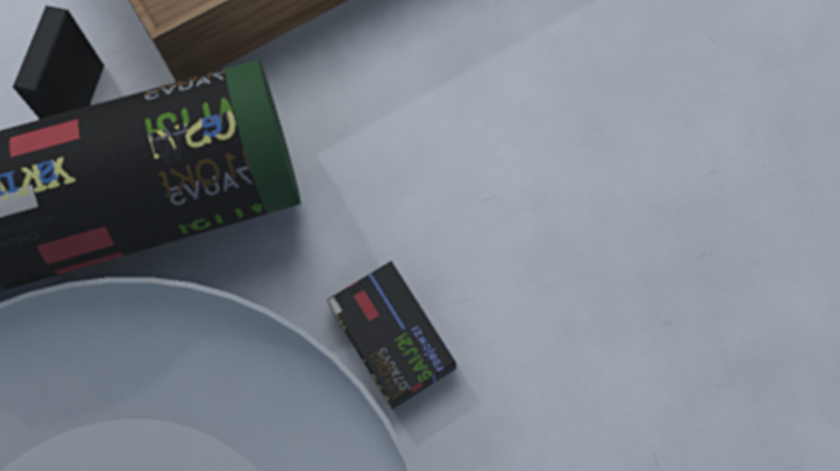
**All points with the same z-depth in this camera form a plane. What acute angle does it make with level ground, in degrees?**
roughly 18 deg

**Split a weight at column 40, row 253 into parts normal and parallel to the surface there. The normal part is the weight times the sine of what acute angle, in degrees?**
roughly 25 deg

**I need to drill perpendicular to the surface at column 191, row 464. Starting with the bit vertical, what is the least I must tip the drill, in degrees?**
roughly 0 deg

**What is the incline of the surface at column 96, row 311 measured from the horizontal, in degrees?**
roughly 38 deg

